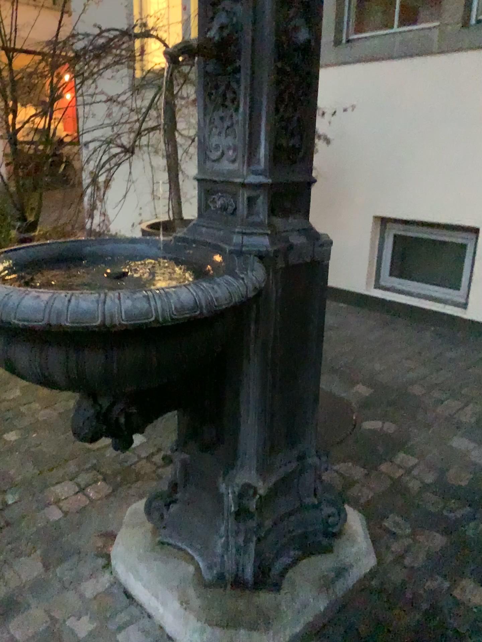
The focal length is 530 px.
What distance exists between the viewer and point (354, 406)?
102 inches

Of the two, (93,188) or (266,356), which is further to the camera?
(93,188)

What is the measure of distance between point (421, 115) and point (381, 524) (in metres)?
2.67

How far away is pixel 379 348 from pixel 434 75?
1.75 meters

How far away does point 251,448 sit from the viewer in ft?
4.67

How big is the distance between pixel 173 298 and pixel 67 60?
2.33 meters

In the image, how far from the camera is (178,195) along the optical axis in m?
2.55

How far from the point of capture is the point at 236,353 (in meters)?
1.31

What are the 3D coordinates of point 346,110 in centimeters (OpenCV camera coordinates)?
(77, -147, 384)

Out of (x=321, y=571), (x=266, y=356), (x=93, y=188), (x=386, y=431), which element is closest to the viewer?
(x=266, y=356)

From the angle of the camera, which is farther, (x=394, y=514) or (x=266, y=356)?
(x=394, y=514)

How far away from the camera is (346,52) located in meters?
3.72

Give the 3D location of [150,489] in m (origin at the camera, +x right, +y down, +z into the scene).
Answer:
(-0.32, 0.62, 1.90)

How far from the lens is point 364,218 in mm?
3945

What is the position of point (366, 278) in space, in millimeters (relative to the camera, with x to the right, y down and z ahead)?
(963, -271, 4062)

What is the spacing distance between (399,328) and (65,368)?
300 centimetres

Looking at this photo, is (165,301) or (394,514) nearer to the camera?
(165,301)

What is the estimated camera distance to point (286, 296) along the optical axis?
1379 mm

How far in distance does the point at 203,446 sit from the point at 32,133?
6.55 feet

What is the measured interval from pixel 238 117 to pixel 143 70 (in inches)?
62.3

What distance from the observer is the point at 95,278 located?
52.2 inches

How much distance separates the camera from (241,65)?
1192mm

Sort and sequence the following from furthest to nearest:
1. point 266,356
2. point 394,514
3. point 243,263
point 394,514
point 266,356
point 243,263
